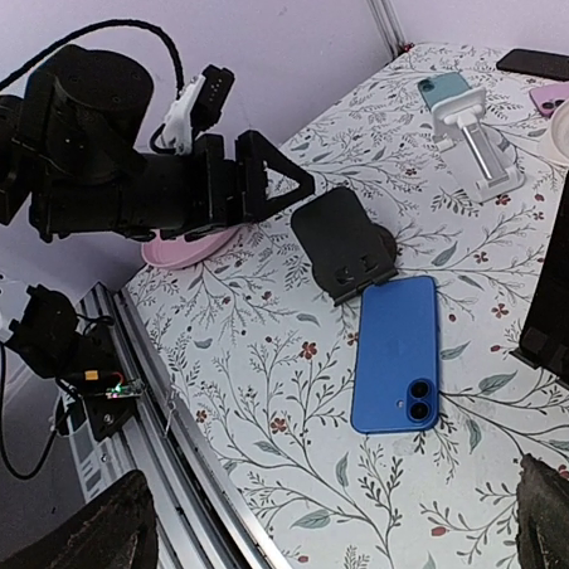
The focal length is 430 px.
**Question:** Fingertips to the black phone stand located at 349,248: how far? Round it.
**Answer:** 33cm

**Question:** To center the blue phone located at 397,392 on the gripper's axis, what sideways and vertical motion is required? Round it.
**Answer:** right by 5cm; down by 14cm

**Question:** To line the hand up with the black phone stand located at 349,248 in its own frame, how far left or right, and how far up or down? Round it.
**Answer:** right by 2cm; down by 6cm

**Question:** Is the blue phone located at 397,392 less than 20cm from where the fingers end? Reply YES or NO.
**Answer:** NO

